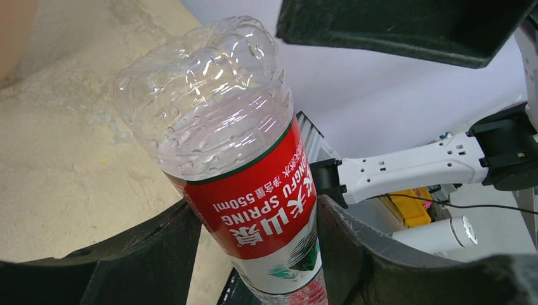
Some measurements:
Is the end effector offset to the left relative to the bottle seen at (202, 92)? no
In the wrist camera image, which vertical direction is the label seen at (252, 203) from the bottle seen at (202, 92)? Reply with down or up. down
